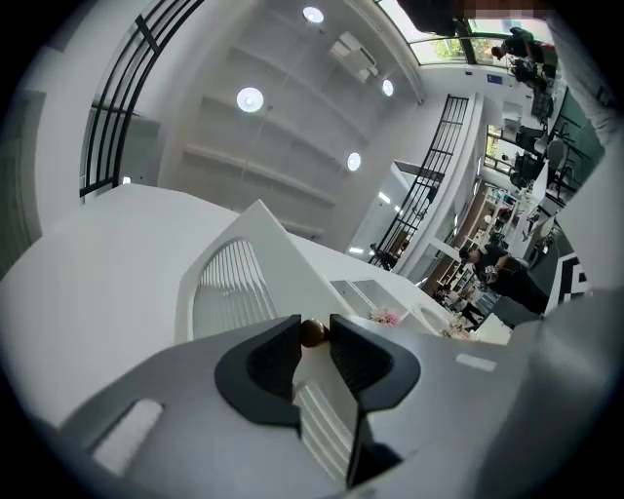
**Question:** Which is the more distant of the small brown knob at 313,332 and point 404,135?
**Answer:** point 404,135

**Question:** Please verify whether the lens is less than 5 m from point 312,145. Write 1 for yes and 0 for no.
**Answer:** 1

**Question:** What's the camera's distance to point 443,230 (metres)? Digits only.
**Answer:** 3.344

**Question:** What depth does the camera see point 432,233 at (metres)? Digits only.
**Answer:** 3.009

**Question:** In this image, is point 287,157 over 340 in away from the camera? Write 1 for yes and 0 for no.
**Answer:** 0

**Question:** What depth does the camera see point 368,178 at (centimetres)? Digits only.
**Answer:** 461.1

